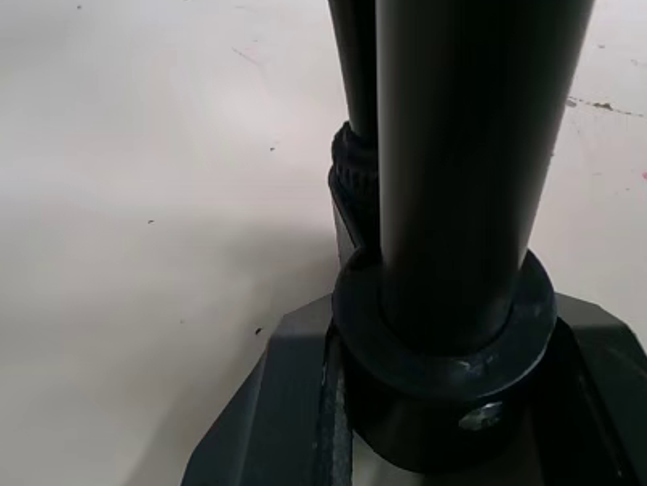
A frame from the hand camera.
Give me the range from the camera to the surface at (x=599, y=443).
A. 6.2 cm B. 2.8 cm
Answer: A.
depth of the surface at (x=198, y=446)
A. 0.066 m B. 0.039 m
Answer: A.
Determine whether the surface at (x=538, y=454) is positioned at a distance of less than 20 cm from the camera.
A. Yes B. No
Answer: A.
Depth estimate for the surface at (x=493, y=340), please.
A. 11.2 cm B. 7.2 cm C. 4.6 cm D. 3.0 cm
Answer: B.
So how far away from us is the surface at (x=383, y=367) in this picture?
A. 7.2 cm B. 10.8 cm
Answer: A.
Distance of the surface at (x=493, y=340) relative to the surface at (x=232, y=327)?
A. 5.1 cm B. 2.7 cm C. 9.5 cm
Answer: A.
